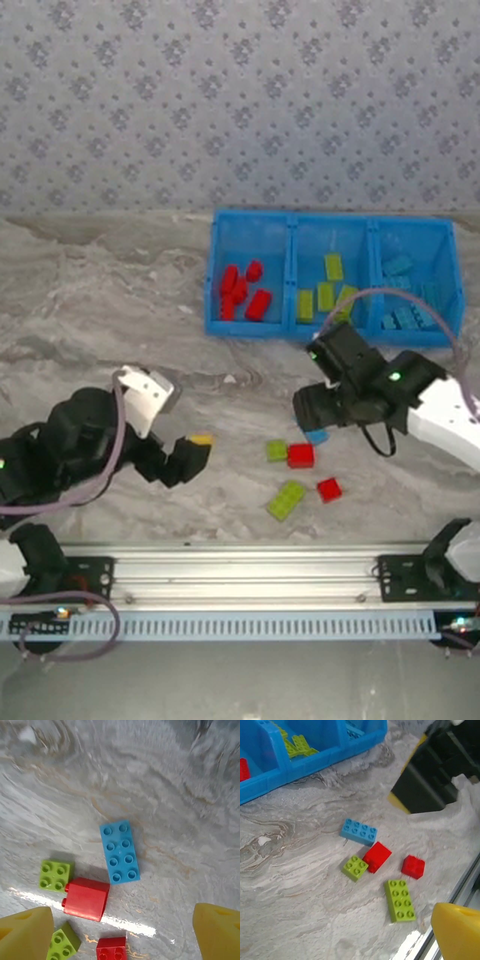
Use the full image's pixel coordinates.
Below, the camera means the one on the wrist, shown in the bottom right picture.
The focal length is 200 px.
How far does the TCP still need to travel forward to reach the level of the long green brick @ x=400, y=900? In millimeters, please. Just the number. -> 165
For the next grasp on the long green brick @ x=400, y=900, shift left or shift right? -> right
